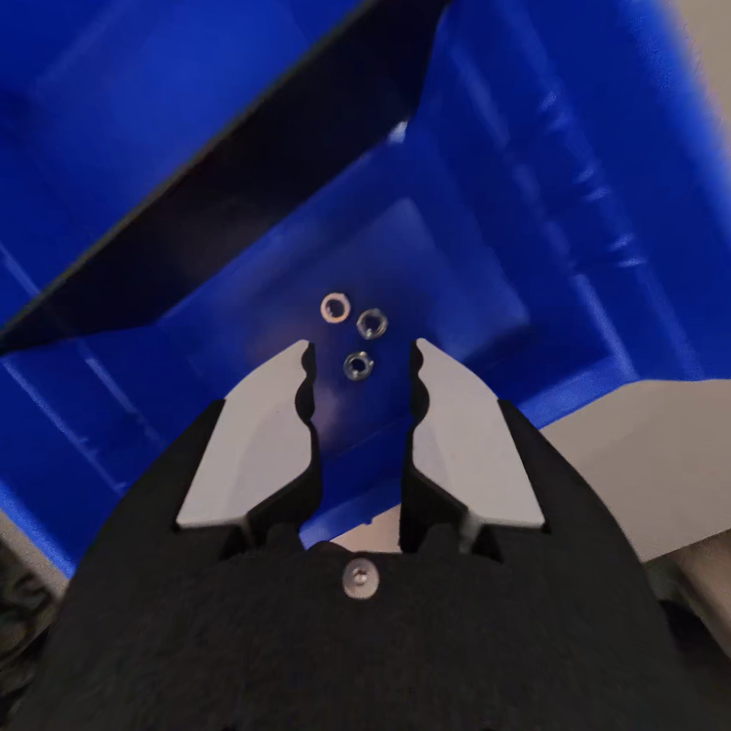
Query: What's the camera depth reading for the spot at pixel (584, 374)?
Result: 5 in.
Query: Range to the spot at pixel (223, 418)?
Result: 3 in.
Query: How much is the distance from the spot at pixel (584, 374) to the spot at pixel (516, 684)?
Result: 5 in.
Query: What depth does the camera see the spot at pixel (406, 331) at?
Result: 7 in.
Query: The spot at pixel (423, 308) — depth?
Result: 7 in.
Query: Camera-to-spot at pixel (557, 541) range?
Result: 2 in.
